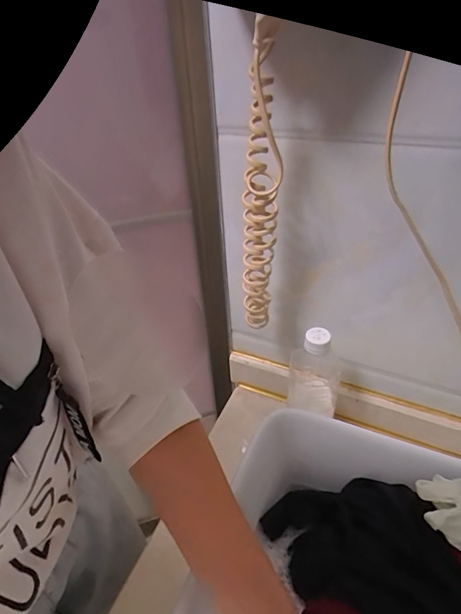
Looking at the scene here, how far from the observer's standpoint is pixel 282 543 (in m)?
0.412

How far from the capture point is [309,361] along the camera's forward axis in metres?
0.553

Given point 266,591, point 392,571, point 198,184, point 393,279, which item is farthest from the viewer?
point 198,184

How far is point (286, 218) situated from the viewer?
45.2 cm

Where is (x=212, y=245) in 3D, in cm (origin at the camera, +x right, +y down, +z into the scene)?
(-2.9, -9.9, 60.4)

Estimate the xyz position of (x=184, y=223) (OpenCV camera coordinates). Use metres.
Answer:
(-0.074, -0.134, 0.613)

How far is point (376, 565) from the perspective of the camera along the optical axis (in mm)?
358

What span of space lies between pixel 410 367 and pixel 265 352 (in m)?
0.209

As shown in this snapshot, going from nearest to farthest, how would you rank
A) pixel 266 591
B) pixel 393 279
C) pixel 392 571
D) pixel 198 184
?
pixel 266 591 < pixel 392 571 < pixel 393 279 < pixel 198 184

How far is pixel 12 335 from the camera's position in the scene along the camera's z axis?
210 mm

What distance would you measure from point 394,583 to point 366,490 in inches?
3.27

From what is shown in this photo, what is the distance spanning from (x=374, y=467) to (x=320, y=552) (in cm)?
10.5

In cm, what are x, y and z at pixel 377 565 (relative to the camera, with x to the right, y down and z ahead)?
(13.9, 24.3, 35.7)

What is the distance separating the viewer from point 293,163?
403mm

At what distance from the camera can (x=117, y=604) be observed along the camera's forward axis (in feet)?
1.404

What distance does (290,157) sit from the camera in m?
0.403

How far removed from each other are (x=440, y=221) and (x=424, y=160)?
0.181 metres

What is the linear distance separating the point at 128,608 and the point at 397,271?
479mm

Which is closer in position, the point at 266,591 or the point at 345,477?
the point at 266,591

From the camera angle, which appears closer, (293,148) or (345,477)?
(293,148)

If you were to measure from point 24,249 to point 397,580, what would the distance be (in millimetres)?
410

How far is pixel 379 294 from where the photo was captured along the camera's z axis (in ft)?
1.514

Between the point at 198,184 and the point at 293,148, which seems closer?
the point at 293,148
